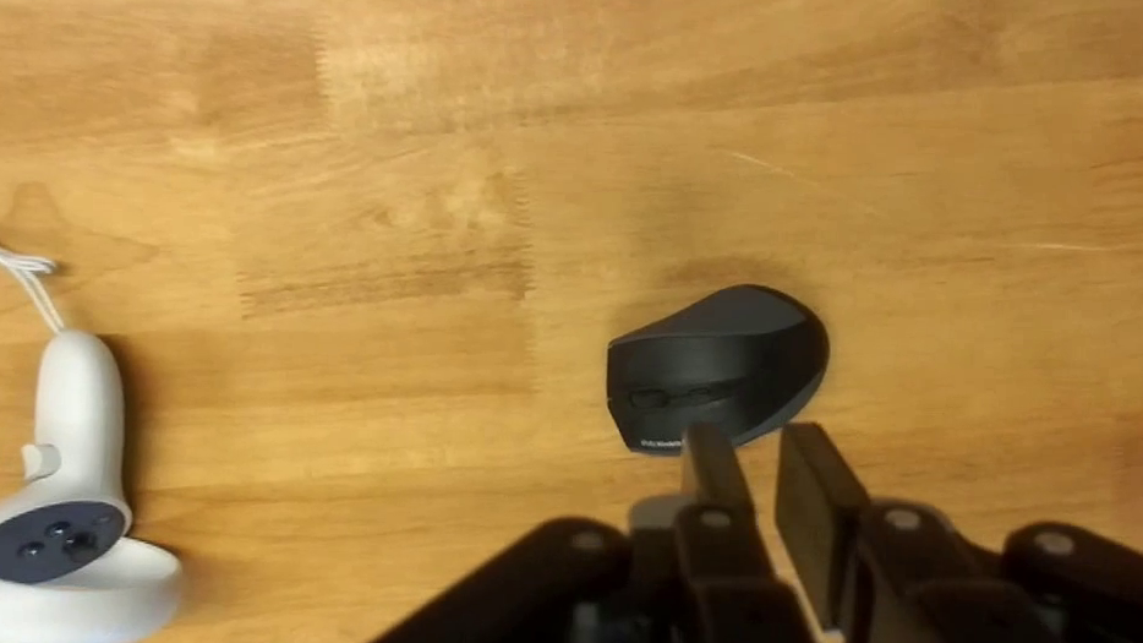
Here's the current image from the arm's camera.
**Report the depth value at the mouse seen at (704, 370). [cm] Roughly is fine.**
39 cm

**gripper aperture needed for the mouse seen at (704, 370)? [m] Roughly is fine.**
0.07 m

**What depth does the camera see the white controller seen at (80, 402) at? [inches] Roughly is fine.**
16 in

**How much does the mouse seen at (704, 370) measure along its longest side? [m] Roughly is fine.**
0.10 m

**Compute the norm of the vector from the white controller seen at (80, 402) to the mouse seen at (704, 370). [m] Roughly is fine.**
0.28 m

